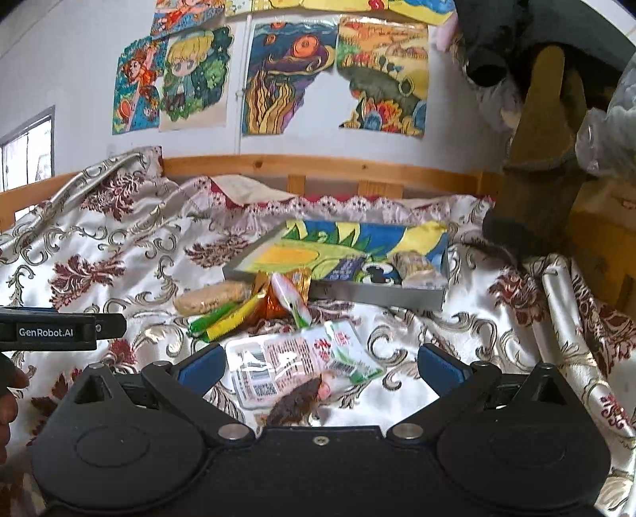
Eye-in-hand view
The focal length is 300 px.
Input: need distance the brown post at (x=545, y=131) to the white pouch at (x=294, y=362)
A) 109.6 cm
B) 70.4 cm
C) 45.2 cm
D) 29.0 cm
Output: C) 45.2 cm
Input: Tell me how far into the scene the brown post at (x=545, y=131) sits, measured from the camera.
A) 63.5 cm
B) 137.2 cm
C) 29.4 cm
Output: C) 29.4 cm
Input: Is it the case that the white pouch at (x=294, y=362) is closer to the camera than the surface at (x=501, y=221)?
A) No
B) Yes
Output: B) Yes
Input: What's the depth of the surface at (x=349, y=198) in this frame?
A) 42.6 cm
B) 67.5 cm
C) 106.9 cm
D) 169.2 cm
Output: B) 67.5 cm
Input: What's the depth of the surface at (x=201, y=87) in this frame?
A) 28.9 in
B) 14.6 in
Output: A) 28.9 in
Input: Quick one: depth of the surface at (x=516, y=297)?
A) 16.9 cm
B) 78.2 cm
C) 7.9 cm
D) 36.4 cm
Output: D) 36.4 cm
